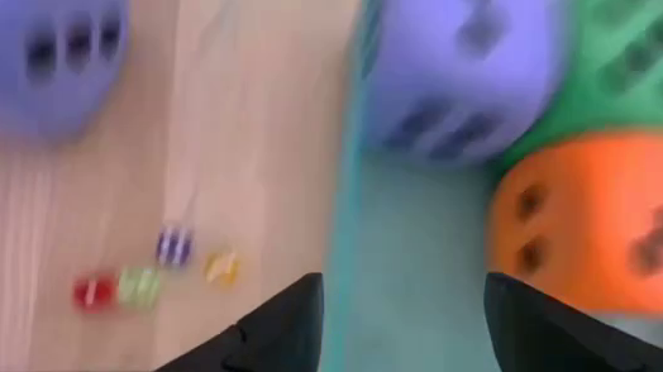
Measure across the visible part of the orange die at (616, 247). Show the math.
Physical size ≈ 7.5 cm
Opposite edges: (612, 311), (626, 131)
Size in the image = √((626 − 612)² + (311 − 131)²) = 181 px
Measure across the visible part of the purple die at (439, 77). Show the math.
Physical size ≈ 8.1 cm
Opposite edges: (365, 77), (559, 77)
Size in the image = 559 − 365 = 194 px
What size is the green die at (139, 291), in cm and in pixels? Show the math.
Physical size ≈ 1.8 cm
Opposite edges: (139, 268), (139, 308)
Size in the image = 308 − 268 = 40 px
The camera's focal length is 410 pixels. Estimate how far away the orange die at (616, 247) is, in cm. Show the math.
Depth = focal length × physical size ÷ size in the image = 410 × 7.5 ÷ 181 = 17.0 cm
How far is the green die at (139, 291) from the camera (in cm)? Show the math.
Depth = focal length × physical size ÷ size in the image = 410 × 1.8 ÷ 40 = 18.4 cm
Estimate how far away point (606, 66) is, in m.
0.171
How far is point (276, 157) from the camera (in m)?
0.212
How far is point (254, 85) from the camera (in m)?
0.216
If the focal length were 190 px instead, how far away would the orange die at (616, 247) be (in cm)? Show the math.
Depth = focal length × physical size ÷ size in the image = 190 × 7.5 ÷ 181 = 7.9 cm
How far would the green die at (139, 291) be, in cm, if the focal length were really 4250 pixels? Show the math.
Depth = focal length × physical size ÷ size in the image = 4250 × 1.8 ÷ 40 = 191.2 cm
